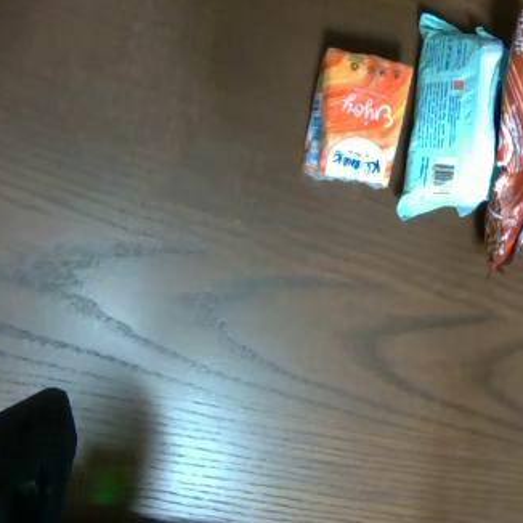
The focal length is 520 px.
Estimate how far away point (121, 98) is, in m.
0.306
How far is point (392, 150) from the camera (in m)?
0.310
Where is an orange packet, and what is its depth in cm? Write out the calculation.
Location: (361, 92)
Edge pixels: (344, 180), (370, 55)
Size in pixels = √((370 − 344)² + (180 − 55)²) = 128 px
True size ≈ 7.5 cm
Distance from the camera = focal length × true size ÷ size in pixels = 520 × 7.5 ÷ 128 = 30.5 cm
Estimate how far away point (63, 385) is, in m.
0.325
